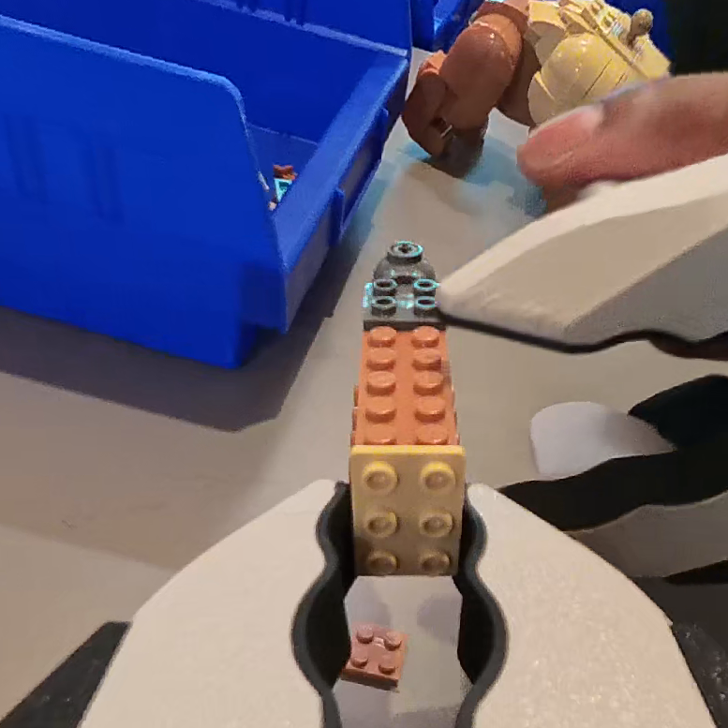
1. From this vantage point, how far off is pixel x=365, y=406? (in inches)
I'd say 4.9 inches.
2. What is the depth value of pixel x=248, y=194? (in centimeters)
About 23.5 centimeters.
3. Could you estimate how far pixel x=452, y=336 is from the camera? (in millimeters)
Looks like 327 millimeters.
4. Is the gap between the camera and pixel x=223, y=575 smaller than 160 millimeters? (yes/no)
yes
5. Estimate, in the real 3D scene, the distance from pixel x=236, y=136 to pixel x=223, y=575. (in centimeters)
15.2 centimeters
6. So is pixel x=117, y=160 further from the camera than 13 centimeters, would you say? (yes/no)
yes
